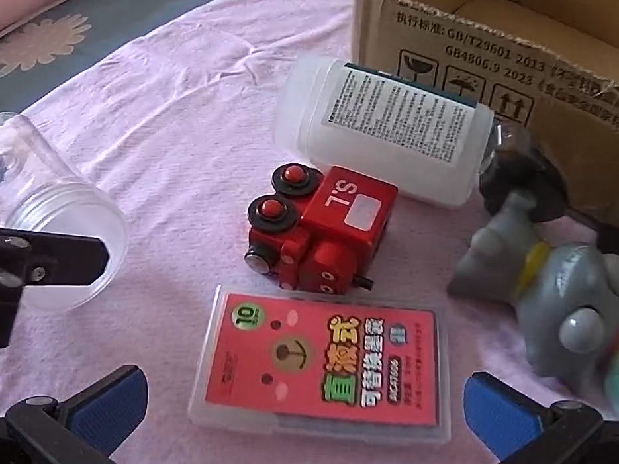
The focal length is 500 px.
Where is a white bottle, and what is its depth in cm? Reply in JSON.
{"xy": [384, 130], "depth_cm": 18.0}
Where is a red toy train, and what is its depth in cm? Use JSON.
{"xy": [318, 229], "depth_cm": 18.3}
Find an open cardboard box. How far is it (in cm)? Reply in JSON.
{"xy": [589, 96], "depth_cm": 18.0}
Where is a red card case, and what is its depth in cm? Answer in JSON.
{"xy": [331, 368], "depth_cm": 16.5}
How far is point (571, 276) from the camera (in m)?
0.155
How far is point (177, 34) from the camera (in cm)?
33.2
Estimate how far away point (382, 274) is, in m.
0.203
